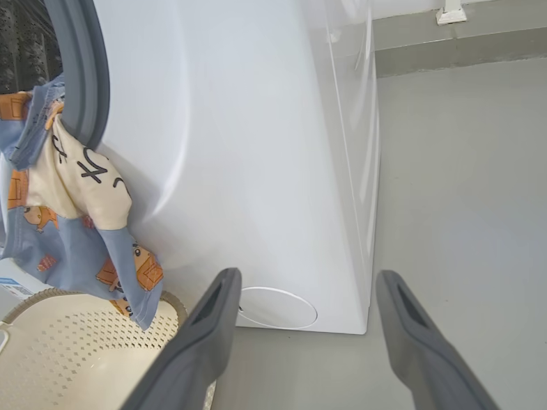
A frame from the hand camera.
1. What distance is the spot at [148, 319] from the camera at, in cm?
33.0
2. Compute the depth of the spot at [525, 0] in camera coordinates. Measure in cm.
80.9
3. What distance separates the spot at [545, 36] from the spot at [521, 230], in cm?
53.7
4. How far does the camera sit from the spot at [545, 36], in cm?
70.8
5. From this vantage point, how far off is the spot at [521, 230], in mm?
461
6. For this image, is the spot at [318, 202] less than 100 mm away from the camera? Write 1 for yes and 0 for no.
0
